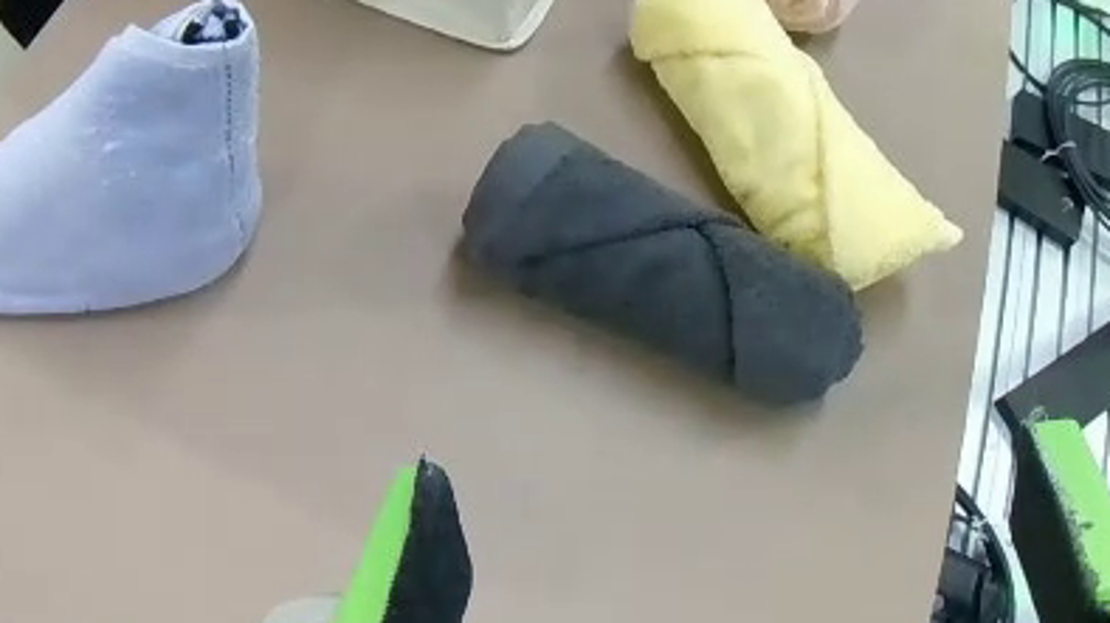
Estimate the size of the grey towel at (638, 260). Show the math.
Real span ≈ 20.7 cm
Opposite edges: (480, 177), (850, 371)
Apparent span = √((850 − 480)² + (371 − 177)²) = 418 px
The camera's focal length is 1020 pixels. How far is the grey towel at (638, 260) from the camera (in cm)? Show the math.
Distance from the camera = focal length × real span ÷ apparent span = 1020 × 20.7 ÷ 418 = 50.5 cm
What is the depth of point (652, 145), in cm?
61.0
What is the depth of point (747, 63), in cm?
55.9
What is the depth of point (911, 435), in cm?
55.8
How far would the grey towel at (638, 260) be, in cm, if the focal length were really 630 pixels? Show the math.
Distance from the camera = focal length × real span ÷ apparent span = 630 × 20.7 ÷ 418 = 31.2 cm
